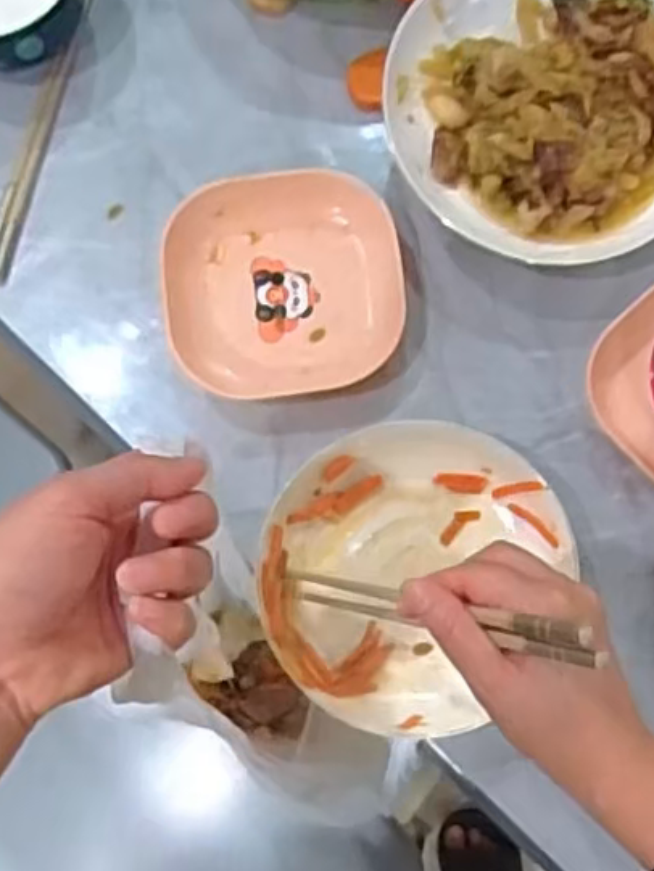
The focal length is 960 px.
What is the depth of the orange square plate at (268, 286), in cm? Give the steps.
Edges: (160, 288), (406, 289)
Physical size ≈ 15.0 cm
Size in pixels = √((406 - 160)² + (289 - 288)²) = 246 px
Depth = focal length · physical size / size in pixels = 960 · 15.0 / 246 = 58.5 cm
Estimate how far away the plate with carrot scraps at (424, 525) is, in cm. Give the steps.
Edges: (255, 578), (579, 578)
Physical size ≈ 18.5 cm
Size in pixels = 579 - 255 = 324 px
Depth = focal length · physical size / size in pixels = 960 · 18.5 / 324 = 54.8 cm
